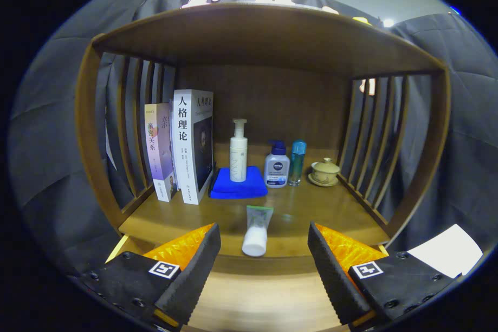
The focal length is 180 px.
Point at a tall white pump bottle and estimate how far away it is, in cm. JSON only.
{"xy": [238, 141], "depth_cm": 41.8}
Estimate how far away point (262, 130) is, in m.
0.52
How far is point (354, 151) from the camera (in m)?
0.45
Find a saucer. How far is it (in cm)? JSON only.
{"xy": [330, 184], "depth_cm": 46.7}
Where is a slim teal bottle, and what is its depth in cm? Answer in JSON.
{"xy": [298, 145], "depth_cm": 43.3}
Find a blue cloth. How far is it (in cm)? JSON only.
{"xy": [226, 189], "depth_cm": 39.4}
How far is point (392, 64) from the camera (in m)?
0.23
